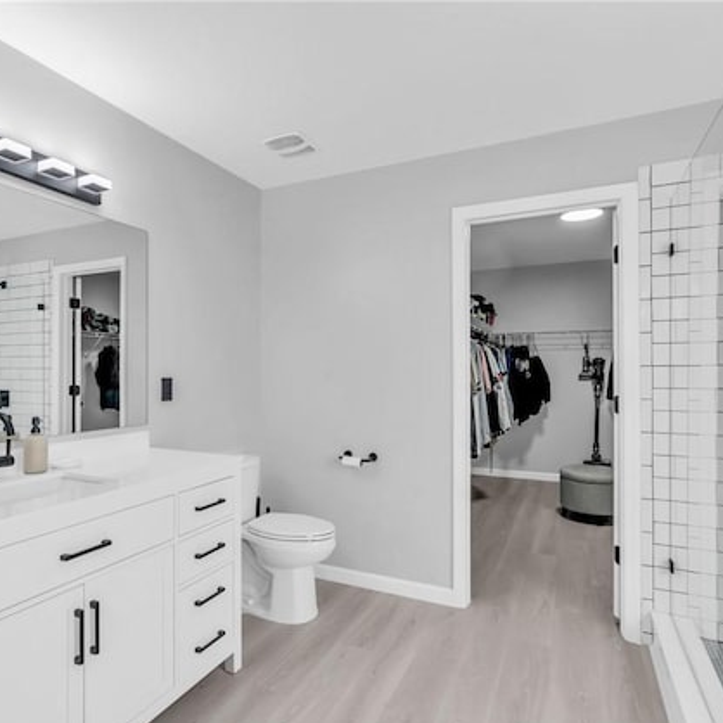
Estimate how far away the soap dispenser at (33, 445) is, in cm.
185.0
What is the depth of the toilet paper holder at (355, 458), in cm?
298.8
